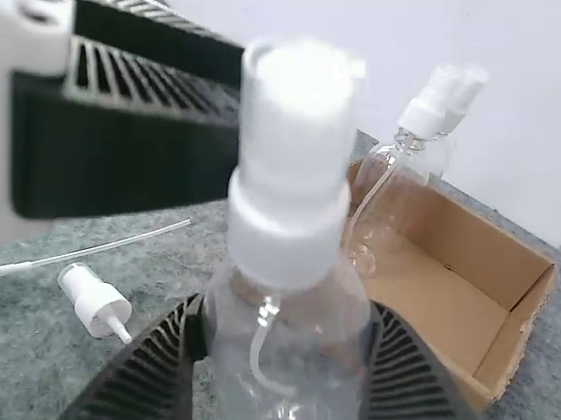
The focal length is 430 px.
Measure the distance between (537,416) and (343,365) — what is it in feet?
0.692

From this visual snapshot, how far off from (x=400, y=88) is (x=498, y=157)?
124 millimetres

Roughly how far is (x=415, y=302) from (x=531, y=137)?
8.55 inches

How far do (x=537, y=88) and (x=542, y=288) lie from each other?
20.6 cm

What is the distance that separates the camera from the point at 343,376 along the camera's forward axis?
108mm

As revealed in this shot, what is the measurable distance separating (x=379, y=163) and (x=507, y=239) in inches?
4.11

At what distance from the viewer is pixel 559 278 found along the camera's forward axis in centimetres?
36.3

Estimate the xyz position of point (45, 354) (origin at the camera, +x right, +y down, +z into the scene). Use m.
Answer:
(-0.110, 0.068, 0.205)

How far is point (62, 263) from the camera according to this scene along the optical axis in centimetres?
24.6

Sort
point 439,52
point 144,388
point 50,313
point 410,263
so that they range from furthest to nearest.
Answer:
point 439,52
point 410,263
point 50,313
point 144,388

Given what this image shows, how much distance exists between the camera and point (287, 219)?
0.269ft

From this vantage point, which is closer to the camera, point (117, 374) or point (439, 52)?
point (117, 374)

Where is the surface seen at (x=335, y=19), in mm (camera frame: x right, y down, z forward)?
(61, -213, 493)

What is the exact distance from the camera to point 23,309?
0.218 m

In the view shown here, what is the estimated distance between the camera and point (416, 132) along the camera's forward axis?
10.60 inches

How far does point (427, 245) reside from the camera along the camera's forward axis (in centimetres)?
34.3

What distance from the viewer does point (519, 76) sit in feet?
1.310

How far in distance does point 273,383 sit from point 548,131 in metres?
0.391

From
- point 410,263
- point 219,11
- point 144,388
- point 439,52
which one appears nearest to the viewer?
point 144,388

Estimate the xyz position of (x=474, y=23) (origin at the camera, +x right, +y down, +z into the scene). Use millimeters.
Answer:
(180, -173, 409)

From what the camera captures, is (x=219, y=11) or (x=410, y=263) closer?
(x=410, y=263)

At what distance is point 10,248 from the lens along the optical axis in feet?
0.811

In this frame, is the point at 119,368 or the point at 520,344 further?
the point at 520,344
